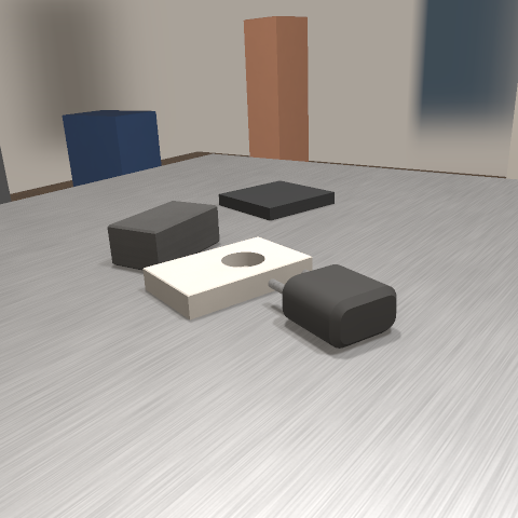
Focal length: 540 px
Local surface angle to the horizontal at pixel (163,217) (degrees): 0
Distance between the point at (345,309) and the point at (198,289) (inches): 2.8
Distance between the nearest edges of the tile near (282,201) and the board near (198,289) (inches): 2.8
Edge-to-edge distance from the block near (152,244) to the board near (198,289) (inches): 0.5
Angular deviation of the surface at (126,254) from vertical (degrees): 0
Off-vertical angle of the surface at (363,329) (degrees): 0
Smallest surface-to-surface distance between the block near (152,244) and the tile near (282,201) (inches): 2.2
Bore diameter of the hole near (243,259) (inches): 0.9
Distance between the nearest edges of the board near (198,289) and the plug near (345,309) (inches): 0.4
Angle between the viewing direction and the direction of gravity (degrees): 70
